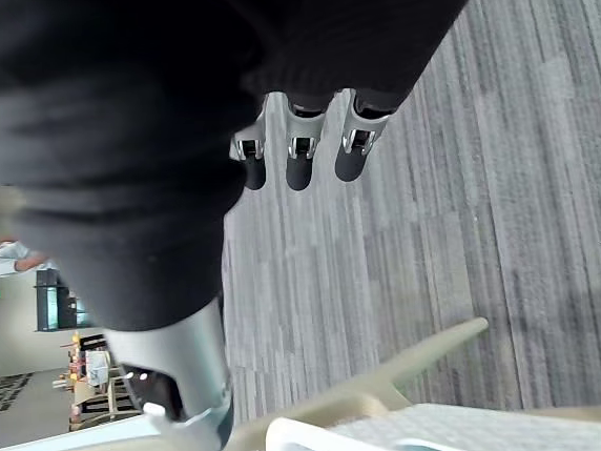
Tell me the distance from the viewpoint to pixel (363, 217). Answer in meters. It's roughly 0.884 m from the lens.
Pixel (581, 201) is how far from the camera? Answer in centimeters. Looks like 49.4 cm.
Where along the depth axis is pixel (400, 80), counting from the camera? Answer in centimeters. 8.3 cm.
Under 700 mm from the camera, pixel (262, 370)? no
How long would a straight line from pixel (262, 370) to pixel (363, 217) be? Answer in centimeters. Looks like 94.5 cm.
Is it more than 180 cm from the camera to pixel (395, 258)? no
